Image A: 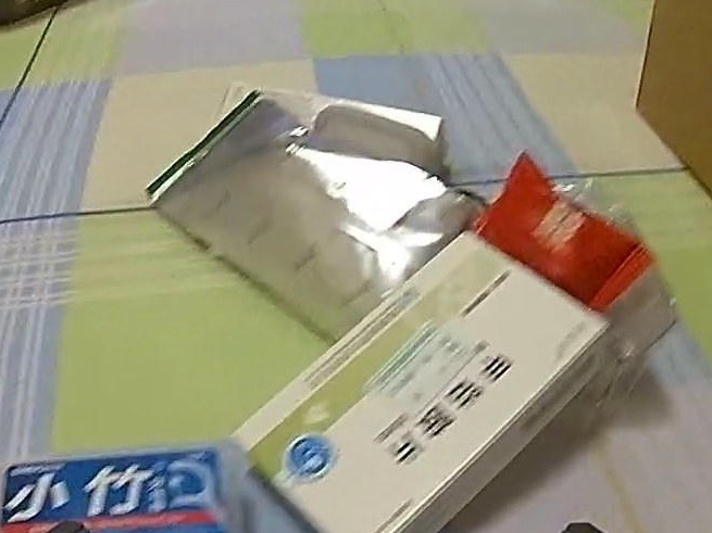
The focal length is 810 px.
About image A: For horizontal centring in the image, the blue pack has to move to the right.
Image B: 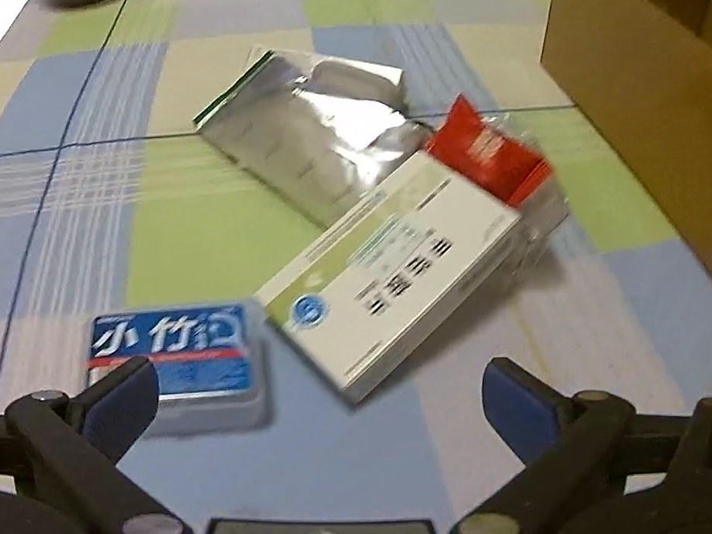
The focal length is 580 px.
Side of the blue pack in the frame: left.
